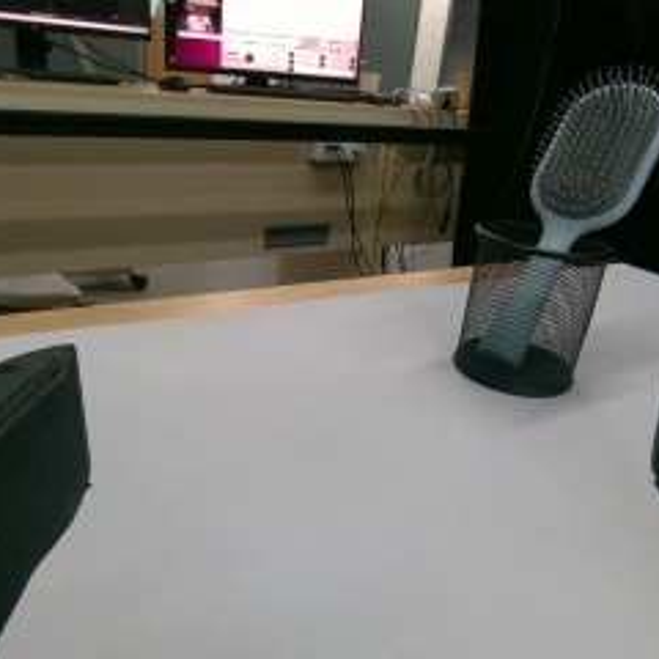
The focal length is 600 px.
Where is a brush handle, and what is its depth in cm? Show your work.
Location: (509, 336)
Edges: (499, 355), (542, 260)
Apparent size = √((542 − 499)² + (355 − 260)²) = 104 px
Actual size ≈ 6.7 cm
Depth = focal length × actual size ÷ apparent size = 600 × 6.7 ÷ 104 = 38.7 cm
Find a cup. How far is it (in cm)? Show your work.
Location: (528, 372)
Edges: (512, 394), (543, 251)
Apparent size = √((543 − 512)² + (394 − 251)²) = 146 px
Actual size ≈ 9.5 cm
Depth = focal length × actual size ÷ apparent size = 600 × 9.5 ÷ 146 = 39.0 cm
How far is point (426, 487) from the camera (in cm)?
29.3
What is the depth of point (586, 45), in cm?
129.1
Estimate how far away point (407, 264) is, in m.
1.936
